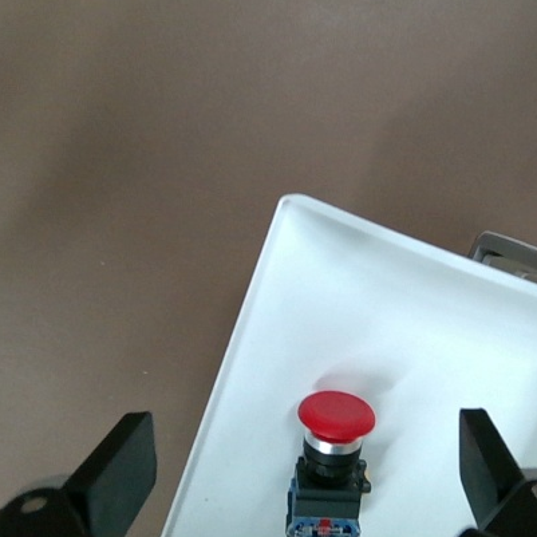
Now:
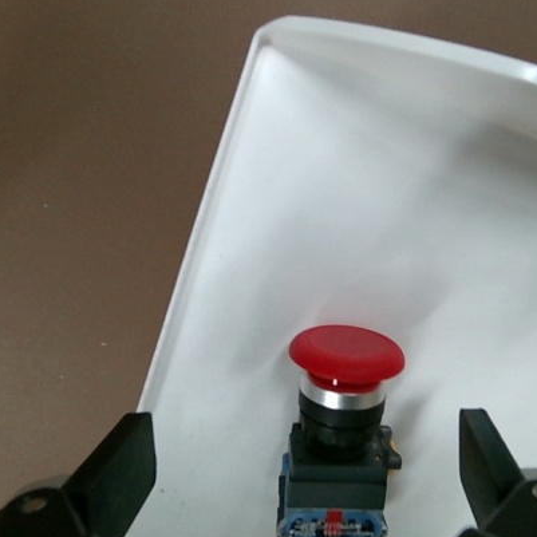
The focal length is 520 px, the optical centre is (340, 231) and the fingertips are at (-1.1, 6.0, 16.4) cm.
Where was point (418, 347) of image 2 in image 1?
[385, 409]
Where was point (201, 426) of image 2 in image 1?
[235, 457]
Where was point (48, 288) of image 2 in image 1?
[102, 327]
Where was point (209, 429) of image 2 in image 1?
[240, 459]
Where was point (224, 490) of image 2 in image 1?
[249, 501]
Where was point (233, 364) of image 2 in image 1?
[258, 416]
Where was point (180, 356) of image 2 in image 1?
[222, 410]
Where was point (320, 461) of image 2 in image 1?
[317, 486]
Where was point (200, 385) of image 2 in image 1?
[235, 429]
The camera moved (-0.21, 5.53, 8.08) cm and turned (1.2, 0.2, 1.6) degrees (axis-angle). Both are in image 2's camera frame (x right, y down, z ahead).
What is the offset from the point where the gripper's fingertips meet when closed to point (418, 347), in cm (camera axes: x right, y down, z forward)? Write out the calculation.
Same point in image 1: (385, 409)
Lens distortion: small
Without the rotation = (385, 409) rotated by (-1.2, -0.2, -1.6) degrees = (389, 420)
Shift in y = 420 - 347 = 73 px
Pixels from centre = 420 - 231 = 189 px
Depth = (focal length · move down - pixels from centre · move ahead) / shift = (520 · 5.53 - 189 · 8.08) / 73 = (2875.6 - 1527.12) / 73 = 1348.48 / 73 = 18.5 cm
Right of the camera = (x - centre x) · depth / focal length = (418 - 340) · 18.5 / 520 = 2.8 cm
Down from the camera = (y - centre y) · depth / focal length = (347 - 231) · 18.5 / 520 = 4.1 cm
From the fingertips = (right, down, depth) - fingertips = (2.8, 4.1, 18.5) - (-1.1, 6.0, 16.4) = (3.9, -1.9, 2.1) cm
If I closed now, would that point be between the fingertips? no
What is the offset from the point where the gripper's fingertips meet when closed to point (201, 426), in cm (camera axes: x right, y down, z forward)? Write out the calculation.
Same point in image 1: (235, 457)
Lens distortion: small
Without the rotation = (235, 457) rotated by (-1.2, -0.2, -1.6) degrees = (239, 473)
Shift in y = 473 - 426 = 47 px
Pixels from centre = 473 - 231 = 242 px
Depth = (focal length · move down - pixels from centre · move ahead) / shift = (520 · 5.53 - 242 · 8.08) / 47 = (2875.6 - 1955.36) / 47 = 920.24 / 47 = 19.6 cm
Right of the camera = (x - centre x) · depth / focal length = (201 - 340) · 19.6 / 520 = -5.2 cm
Down from the camera = (y - centre y) · depth / focal length = (426 - 231) · 19.6 / 520 = 7.4 cm
From the fingertips = (right, down, depth) - fingertips = (-5.2, 7.4, 19.6) - (-1.1, 6.0, 16.4) = (-4.1, 1.4, 3.2) cm
If I closed now, would that point be between the fingertips? no
